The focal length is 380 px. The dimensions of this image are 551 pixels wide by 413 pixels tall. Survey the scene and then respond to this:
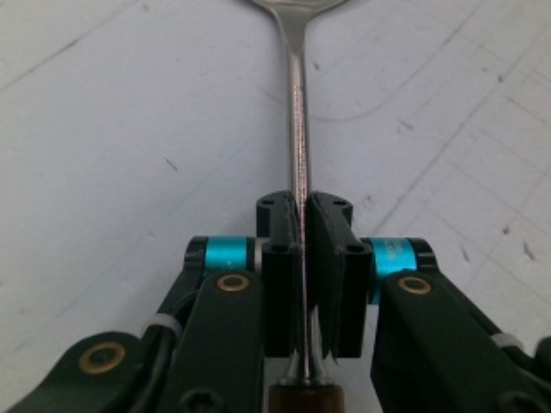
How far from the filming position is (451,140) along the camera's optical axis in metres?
0.13

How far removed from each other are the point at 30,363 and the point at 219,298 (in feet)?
0.24

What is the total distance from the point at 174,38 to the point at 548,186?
144 mm

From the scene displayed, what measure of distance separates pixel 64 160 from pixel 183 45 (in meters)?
0.06

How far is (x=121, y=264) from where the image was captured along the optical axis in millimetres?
108

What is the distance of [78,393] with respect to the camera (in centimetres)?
4.7

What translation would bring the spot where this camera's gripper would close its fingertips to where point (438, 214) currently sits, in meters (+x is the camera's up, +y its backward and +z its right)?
(0.005, -0.009, 0.047)

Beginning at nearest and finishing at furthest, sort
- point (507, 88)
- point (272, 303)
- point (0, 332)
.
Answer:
point (272, 303) < point (0, 332) < point (507, 88)

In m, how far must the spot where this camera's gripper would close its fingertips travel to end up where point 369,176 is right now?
0.03

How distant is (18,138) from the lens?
0.396ft

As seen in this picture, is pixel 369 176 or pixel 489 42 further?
pixel 489 42

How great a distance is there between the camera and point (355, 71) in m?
0.14

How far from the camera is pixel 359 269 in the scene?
0.07 meters

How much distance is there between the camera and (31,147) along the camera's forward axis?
0.394 ft

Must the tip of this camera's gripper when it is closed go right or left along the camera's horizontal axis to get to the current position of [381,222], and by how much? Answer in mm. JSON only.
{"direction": "right", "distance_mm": 28}

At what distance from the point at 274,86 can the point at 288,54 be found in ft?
0.05

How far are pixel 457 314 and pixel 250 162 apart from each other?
0.08 m

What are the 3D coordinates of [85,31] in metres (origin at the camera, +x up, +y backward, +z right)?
(0.067, -0.139, -0.073)

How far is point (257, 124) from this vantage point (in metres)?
0.13

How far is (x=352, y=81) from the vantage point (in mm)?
139

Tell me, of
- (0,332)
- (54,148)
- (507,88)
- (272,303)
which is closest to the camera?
(272,303)

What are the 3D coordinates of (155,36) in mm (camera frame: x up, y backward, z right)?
(65, -141, -46)

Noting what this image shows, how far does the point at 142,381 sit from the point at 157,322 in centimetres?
1.3

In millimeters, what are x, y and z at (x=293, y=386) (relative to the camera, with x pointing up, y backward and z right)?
(-37, -76, 4)

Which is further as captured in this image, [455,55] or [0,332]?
[455,55]

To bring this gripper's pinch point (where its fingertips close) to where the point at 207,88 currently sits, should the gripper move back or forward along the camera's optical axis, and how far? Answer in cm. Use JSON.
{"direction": "forward", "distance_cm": 2.0}

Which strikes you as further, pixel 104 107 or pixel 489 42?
pixel 489 42
